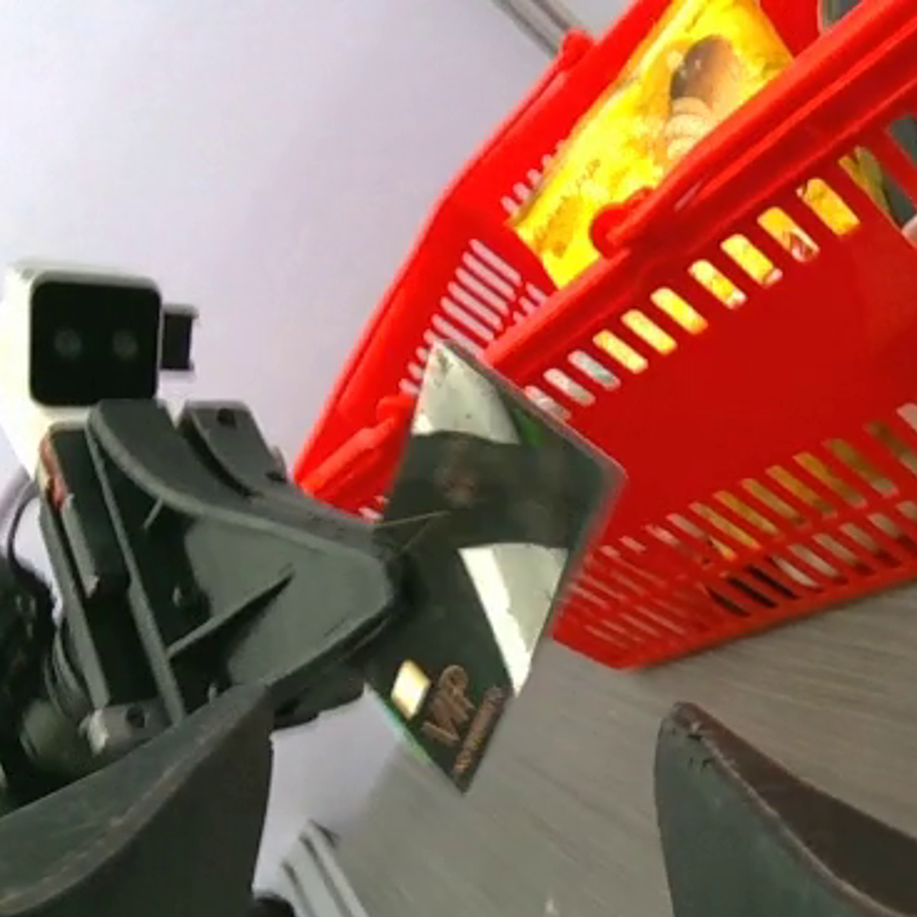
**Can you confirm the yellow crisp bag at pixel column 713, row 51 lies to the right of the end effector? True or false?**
true

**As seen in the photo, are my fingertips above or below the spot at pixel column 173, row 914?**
above

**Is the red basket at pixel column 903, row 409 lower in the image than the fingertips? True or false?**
false

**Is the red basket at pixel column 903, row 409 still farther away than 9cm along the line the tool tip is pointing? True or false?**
true

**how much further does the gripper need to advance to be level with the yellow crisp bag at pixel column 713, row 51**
37.9cm

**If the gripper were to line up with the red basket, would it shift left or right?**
right

